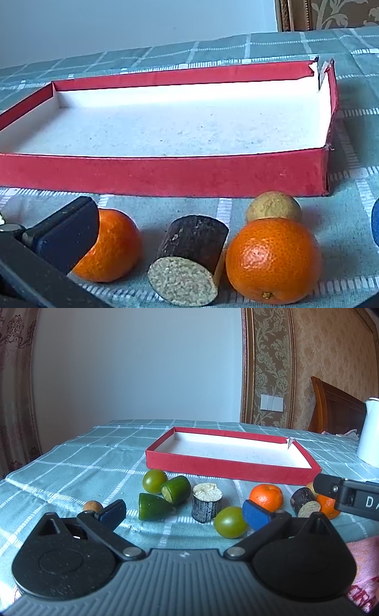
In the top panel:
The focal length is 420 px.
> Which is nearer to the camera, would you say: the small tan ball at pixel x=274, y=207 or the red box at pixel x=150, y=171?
the small tan ball
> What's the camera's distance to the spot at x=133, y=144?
around 0.374 m
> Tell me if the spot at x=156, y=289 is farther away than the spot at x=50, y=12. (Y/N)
N
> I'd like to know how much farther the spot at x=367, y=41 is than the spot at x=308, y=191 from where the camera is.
around 0.326 m
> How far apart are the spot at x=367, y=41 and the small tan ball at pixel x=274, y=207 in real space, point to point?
around 0.470 m
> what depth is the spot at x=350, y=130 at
around 0.333 m
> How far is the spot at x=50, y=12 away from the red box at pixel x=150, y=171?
around 0.783 m
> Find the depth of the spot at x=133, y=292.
around 0.213 m
